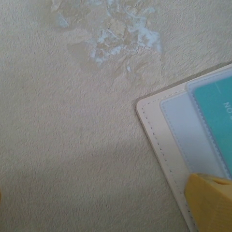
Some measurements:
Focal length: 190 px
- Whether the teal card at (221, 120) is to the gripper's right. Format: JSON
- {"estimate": true}
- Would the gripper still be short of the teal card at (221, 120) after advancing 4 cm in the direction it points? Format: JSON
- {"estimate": false}
